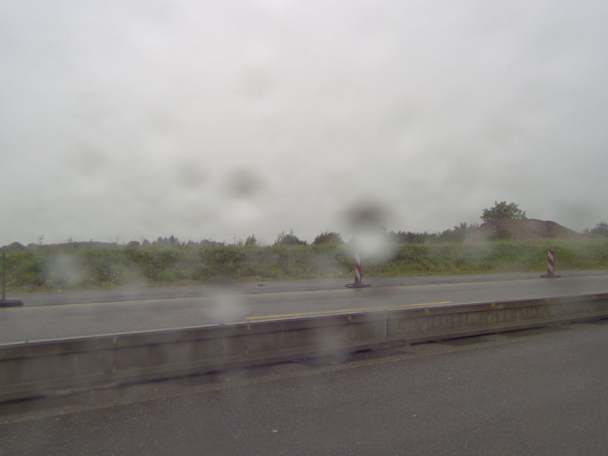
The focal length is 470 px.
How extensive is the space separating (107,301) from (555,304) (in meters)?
8.84

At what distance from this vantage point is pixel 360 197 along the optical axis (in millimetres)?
15915

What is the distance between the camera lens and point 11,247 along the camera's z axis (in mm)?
20536

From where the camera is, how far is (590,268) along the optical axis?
7.40 m

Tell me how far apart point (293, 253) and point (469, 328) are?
17.5 meters

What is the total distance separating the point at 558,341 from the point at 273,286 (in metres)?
8.17

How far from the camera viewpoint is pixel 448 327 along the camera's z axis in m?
7.40

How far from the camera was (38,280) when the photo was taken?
17.1 metres

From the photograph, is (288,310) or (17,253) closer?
(288,310)

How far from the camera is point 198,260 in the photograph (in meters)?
21.4

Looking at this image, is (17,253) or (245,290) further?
(17,253)

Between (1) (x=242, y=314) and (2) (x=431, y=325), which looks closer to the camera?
(2) (x=431, y=325)

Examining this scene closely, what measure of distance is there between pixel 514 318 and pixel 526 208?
51.8 ft

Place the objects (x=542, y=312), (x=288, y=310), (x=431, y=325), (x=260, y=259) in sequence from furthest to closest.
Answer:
(x=260, y=259) > (x=288, y=310) > (x=542, y=312) > (x=431, y=325)

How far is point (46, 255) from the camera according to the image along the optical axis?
1831 cm

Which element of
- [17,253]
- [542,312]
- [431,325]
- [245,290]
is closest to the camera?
[431,325]

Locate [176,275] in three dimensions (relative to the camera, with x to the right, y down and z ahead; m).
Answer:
(-5.41, 1.94, 19.47)

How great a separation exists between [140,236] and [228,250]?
15.8 ft

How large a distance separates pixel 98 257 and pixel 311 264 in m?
10.5

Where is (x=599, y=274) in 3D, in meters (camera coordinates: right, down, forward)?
(4.32, 0.66, 7.36)

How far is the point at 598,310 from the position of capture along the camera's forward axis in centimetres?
727

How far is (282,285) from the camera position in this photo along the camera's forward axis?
14.8 m

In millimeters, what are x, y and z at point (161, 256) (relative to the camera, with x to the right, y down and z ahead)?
(-6491, 1231, 20937)
